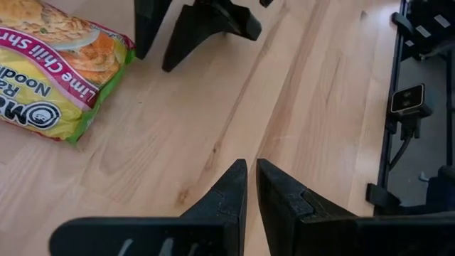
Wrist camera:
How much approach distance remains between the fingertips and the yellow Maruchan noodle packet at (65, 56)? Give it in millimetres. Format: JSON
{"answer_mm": 90}
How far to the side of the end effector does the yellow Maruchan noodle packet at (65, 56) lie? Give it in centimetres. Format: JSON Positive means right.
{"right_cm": -13.9}
